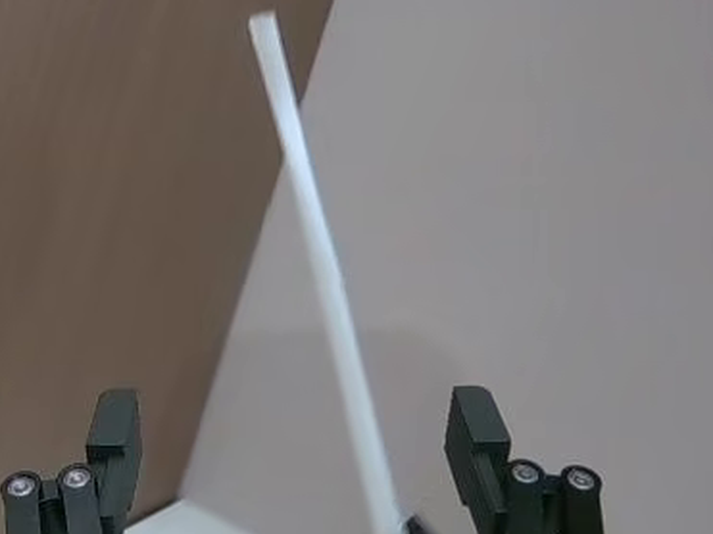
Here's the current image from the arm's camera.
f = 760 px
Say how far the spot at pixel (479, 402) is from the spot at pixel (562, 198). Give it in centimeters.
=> Measured point to point, the spot at pixel (479, 402) and the spot at pixel (562, 198) are 45.2 centimetres apart.
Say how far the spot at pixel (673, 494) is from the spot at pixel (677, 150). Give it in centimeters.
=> Measured point to point, the spot at pixel (673, 494) and the spot at pixel (677, 150) are 24.4 centimetres apart.
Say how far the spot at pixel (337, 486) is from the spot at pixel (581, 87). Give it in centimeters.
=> Measured point to point, the spot at pixel (337, 486) and the spot at pixel (581, 87) are 39.6 centimetres apart.
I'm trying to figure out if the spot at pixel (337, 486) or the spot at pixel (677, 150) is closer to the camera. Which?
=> Comparing the spot at pixel (337, 486) with the spot at pixel (677, 150), the nearer to the camera is the spot at pixel (677, 150).
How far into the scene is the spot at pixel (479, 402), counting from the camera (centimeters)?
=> Along the camera's viewing axis, the spot at pixel (479, 402) is 17.2 centimetres out.
